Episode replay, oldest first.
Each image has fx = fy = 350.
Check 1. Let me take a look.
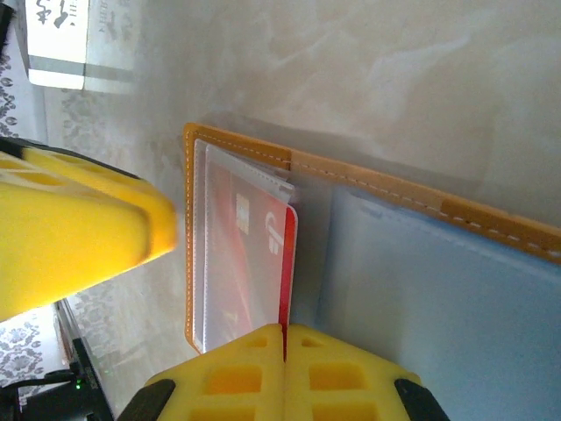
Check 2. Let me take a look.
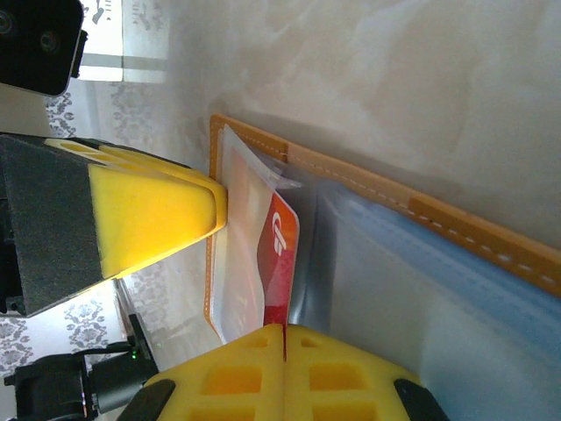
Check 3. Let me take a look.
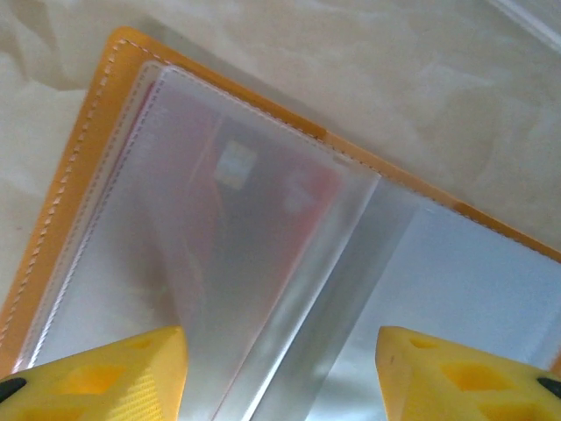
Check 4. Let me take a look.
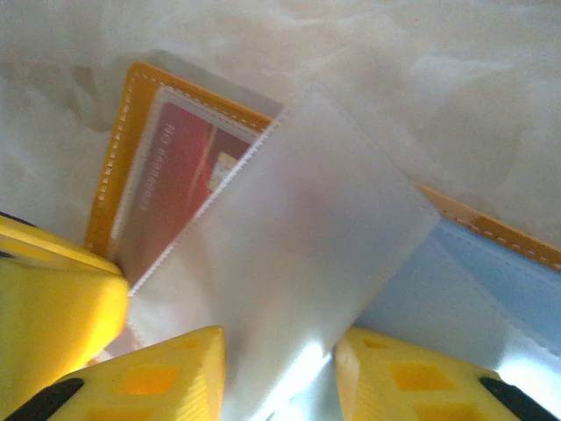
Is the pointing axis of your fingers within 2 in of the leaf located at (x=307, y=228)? Yes.
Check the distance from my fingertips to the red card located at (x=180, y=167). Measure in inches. Approx. 2.3 in.
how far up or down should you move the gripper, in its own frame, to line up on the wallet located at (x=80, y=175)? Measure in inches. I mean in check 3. Up 1.6 in.
